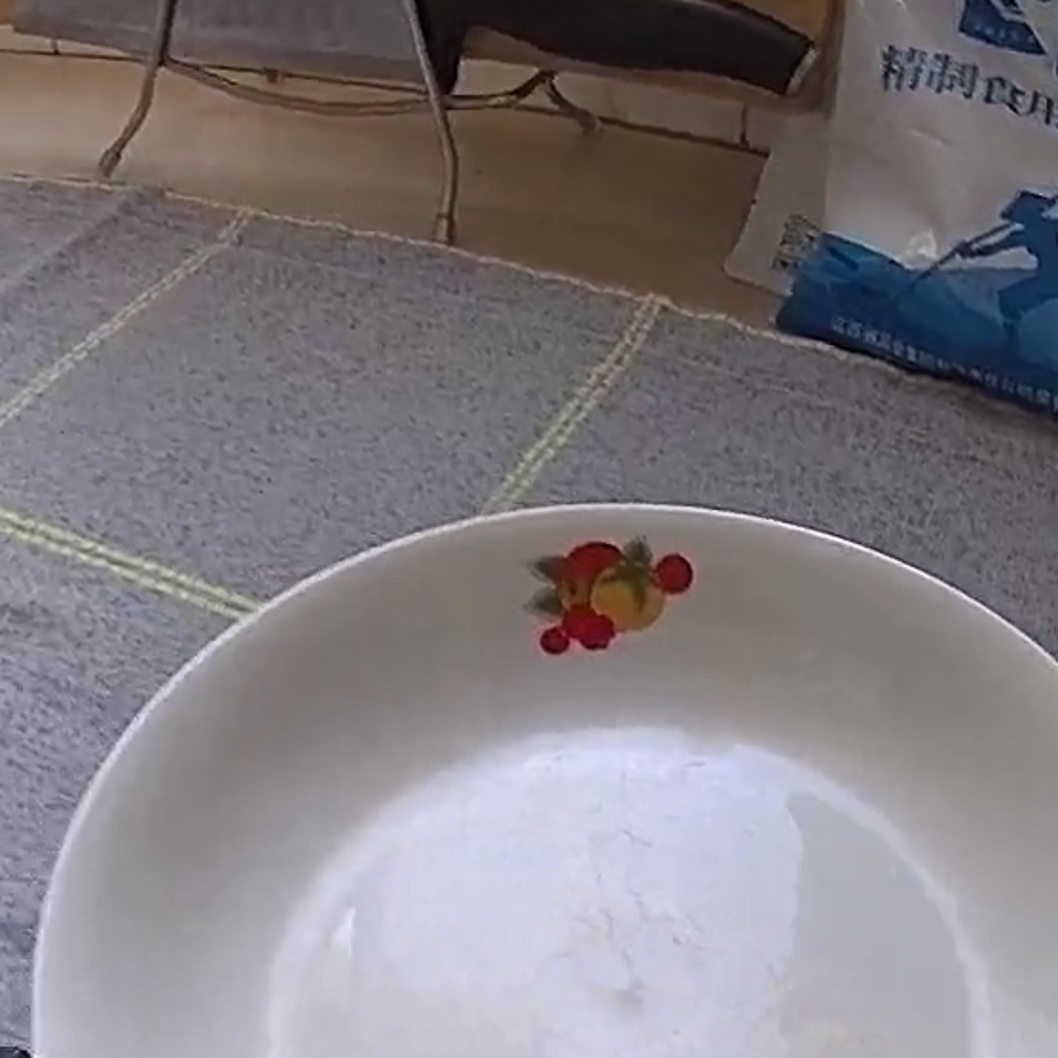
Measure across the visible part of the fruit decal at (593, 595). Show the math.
Actual span ≈ 3.1 cm
Edge pixels: (531, 604), (691, 582)
Span in pixels = sqrt((691 - 531)^2 + (604 - 582)^2) = 162 px
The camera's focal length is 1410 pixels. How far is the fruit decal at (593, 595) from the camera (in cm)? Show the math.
Distance = focal length * actual span / span in pixels = 1410 * 3.1 / 162 = 27.0 cm
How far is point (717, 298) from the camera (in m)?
0.408
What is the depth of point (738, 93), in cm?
39.0
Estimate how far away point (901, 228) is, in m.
0.357
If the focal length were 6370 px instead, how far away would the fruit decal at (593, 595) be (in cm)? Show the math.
Distance = focal length * actual span / span in pixels = 6370 * 3.1 / 162 = 121.9 cm
